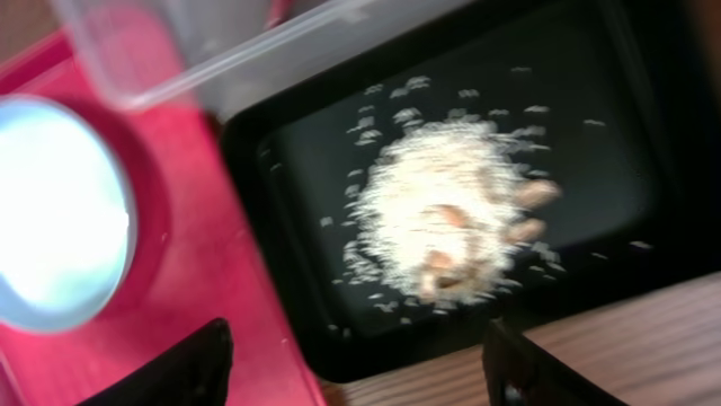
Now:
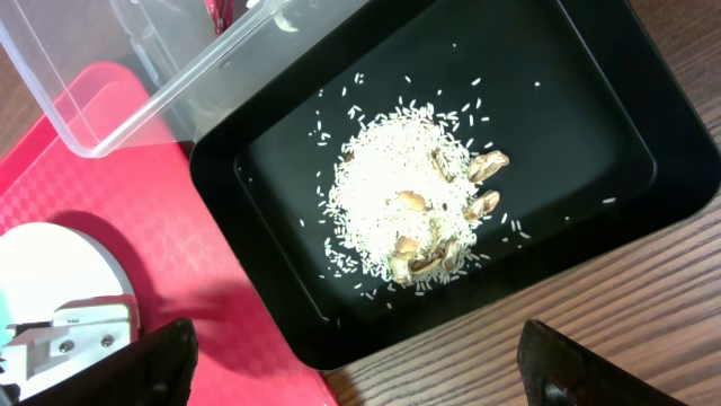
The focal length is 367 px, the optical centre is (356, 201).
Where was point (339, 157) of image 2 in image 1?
[377, 160]
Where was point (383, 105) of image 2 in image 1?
[435, 114]
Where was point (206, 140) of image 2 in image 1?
[242, 115]
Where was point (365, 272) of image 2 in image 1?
[384, 282]
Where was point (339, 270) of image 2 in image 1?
[356, 277]
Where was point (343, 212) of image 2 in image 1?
[373, 217]
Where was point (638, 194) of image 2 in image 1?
[670, 242]
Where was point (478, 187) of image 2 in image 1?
[522, 213]
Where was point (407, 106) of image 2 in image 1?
[460, 120]
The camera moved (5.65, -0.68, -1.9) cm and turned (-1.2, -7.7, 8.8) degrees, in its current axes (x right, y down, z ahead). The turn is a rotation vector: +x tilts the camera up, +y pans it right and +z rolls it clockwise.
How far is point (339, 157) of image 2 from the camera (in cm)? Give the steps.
Same point in image 1: (377, 160)
Lens distortion: small
Without the rotation = (377, 160) rotated by (1.2, 7.7, -8.8) degrees = (420, 145)
Shift in x = 420 - 339 = 81 px
Pixels from centre = 420 - 356 = 64 px
Depth = (focal length * move right - pixels from centre * move ahead) / shift = (367 * 5.65 - 64 * (-1.9)) / 81 = (2073.55 - (-121.6)) / 81 = 2195.15 / 81 = 27.1 cm
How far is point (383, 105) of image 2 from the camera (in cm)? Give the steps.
Same point in image 1: (435, 114)
Lens distortion: small
Without the rotation = (435, 114) rotated by (1.2, 7.7, -8.8) degrees = (473, 87)
Shift in x = 473 - 383 = 90 px
Pixels from centre = 473 - 356 = 117 px
Depth = (focal length * move right - pixels from centre * move ahead) / shift = (367 * 5.65 - 117 * (-1.9)) / 90 = (2073.55 - (-222.3)) / 90 = 2295.85 / 90 = 25.5 cm
